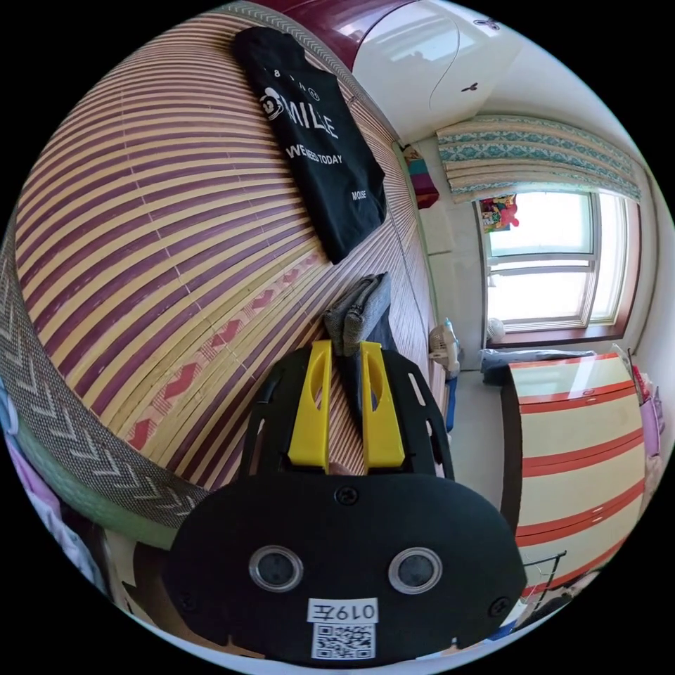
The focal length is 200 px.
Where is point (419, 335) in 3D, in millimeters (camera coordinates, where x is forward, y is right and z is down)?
(949, 388, -30)

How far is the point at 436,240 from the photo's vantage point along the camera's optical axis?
1.994 m

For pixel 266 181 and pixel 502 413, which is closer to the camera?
pixel 266 181

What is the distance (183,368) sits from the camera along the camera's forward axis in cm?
12.0

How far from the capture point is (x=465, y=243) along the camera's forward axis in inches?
74.40

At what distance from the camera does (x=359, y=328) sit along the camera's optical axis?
274mm

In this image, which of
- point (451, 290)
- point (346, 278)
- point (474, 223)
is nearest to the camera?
point (346, 278)

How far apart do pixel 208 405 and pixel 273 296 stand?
0.420 ft

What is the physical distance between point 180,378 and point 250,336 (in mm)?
77

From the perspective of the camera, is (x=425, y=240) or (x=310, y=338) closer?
(x=310, y=338)

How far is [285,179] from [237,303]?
0.198 m

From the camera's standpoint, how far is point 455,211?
5.587ft

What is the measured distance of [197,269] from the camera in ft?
0.425

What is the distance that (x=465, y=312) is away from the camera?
242.5 centimetres

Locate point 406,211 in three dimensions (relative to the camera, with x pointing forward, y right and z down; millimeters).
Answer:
(1068, 407, -820)

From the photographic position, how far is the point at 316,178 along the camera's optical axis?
0.785 feet

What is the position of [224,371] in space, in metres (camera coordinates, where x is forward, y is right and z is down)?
(0.152, -0.101, 0.026)

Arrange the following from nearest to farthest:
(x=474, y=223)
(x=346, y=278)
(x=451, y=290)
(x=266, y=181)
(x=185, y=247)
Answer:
(x=185, y=247) → (x=266, y=181) → (x=346, y=278) → (x=474, y=223) → (x=451, y=290)

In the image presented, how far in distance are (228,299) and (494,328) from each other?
327.5 centimetres

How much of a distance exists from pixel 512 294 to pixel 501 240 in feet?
2.773

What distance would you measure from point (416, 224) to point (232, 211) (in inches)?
69.32

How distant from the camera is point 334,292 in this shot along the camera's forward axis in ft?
1.052
